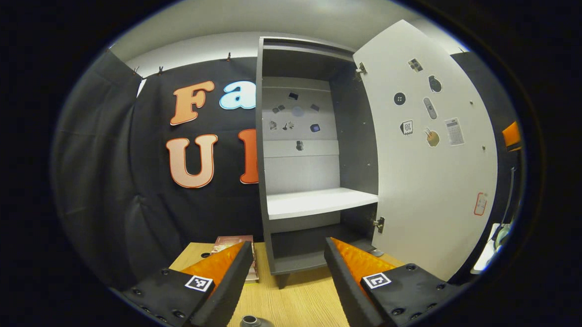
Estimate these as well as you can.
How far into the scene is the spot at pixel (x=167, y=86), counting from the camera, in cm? Estimated at 69.2 cm.
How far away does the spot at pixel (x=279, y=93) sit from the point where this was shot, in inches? Roughly 26.9 in from the viewpoint.
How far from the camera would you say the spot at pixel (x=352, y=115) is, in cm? 58.4 cm, roughly.
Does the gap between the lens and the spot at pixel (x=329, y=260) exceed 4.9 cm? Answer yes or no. yes
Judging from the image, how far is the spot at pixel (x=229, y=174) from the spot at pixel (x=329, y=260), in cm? approx 74.2 cm
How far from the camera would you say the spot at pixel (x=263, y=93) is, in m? It's 0.667 m away.
